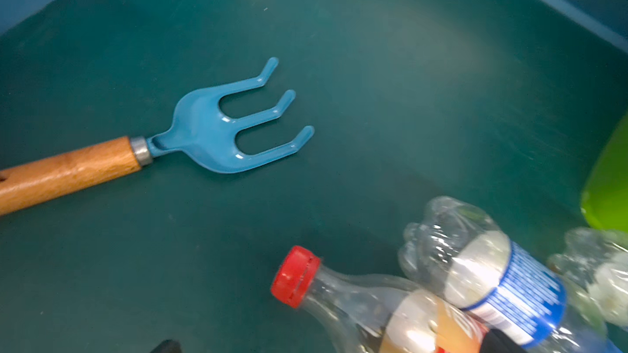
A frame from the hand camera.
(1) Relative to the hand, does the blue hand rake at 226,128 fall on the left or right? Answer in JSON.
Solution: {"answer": "left"}
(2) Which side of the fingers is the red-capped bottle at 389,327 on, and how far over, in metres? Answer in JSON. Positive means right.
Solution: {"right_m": 0.033}
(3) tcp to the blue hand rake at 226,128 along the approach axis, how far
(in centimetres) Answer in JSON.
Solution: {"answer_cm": 14.7}
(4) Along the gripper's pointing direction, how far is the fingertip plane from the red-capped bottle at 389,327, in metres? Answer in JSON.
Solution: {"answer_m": 0.040}
